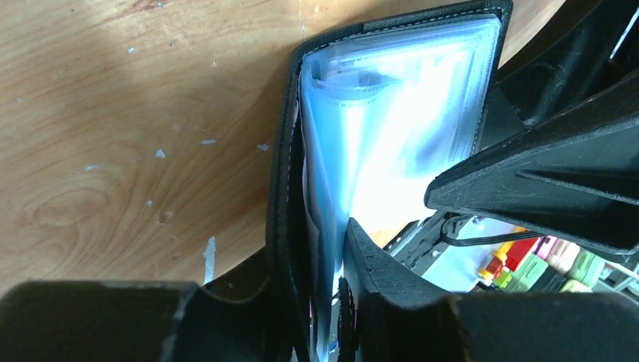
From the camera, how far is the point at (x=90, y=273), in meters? 0.095
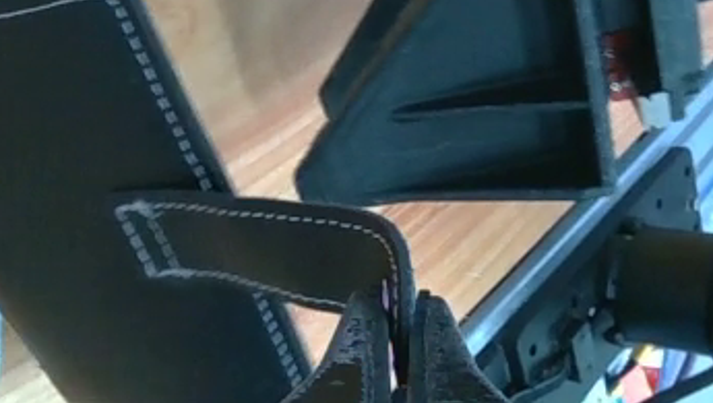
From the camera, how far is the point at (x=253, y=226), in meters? 0.165
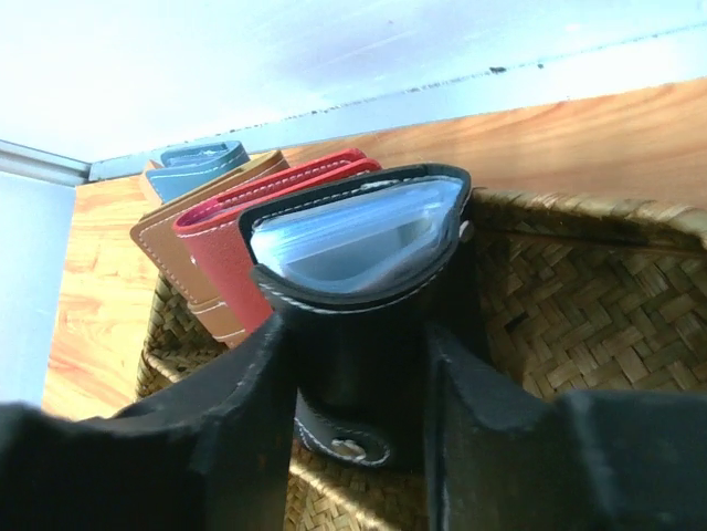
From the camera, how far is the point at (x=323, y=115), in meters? 0.287
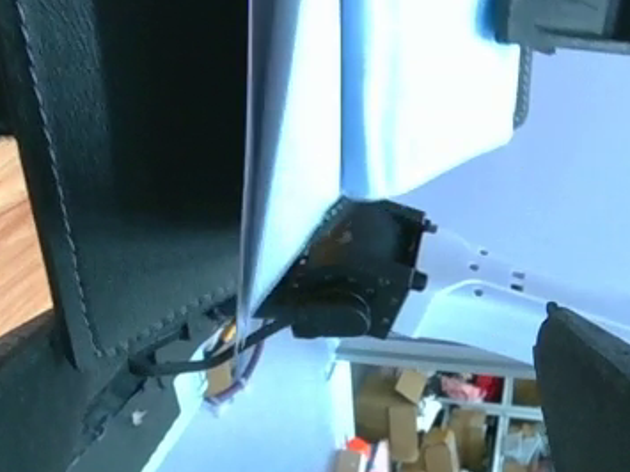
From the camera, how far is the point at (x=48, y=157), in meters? 0.107
